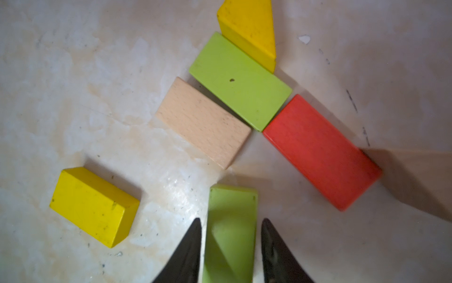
If the red block at pixel (x=320, y=149) were pushed to the left in the image, would it end up nearer the photo's centre?
1. yes
2. no
Answer:
1. yes
Dragging a cursor across the photo from the right edge to the left edge, which would it pass first, the yellow triangle at pixel (x=249, y=31) or the red block at pixel (x=320, y=149)?
1. the red block
2. the yellow triangle
Answer:
1. the red block
If the photo is cropped starting at the lower edge, would the yellow triangle at pixel (x=249, y=31) be removed before the lime green block at pixel (x=239, y=81)?
1. yes
2. no
Answer:
2. no
In a NumPy image array indexed as img[row, col] with row 0 at the top, is the row index of the yellow triangle at pixel (x=249, y=31) larger than that of the tan block at pixel (x=203, y=122)?
1. no
2. yes
Answer:
1. no
